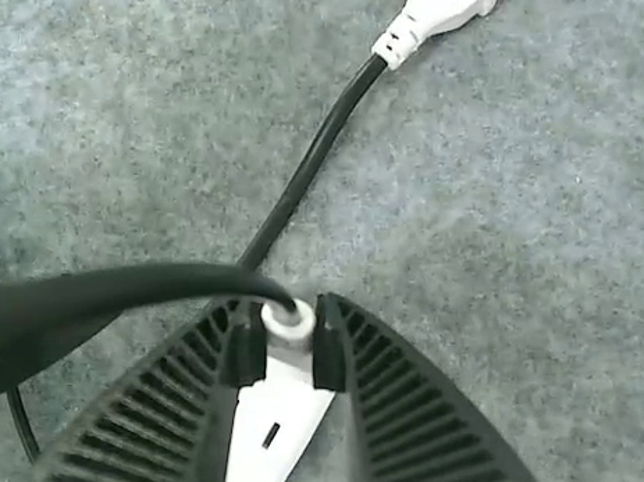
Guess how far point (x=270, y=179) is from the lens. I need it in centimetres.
Around 19.0 centimetres.
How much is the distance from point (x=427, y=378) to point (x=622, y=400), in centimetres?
approx 9.0 centimetres
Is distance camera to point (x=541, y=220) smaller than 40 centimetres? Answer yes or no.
yes
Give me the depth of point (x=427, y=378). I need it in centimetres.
10.4 centimetres, roughly.
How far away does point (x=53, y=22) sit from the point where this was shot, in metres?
Somewhere near 0.211 metres.
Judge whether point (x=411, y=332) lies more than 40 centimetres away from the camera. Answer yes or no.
no
